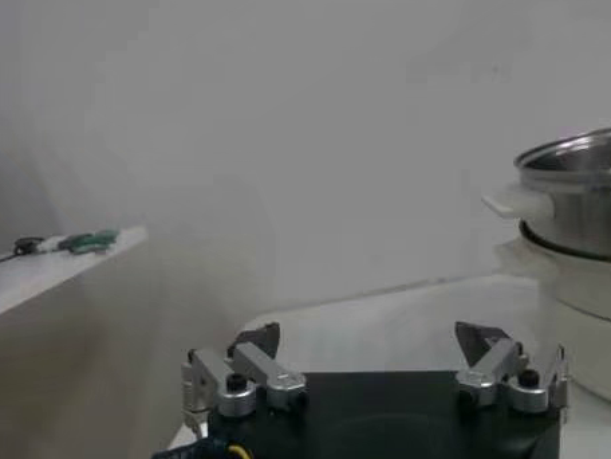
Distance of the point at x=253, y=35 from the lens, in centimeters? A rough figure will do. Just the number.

70

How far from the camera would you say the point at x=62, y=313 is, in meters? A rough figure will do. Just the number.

0.89

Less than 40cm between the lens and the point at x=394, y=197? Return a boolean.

false

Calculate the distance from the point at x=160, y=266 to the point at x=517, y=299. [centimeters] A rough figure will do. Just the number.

61

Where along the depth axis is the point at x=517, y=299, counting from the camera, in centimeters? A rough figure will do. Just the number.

62

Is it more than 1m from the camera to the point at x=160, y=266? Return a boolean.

false

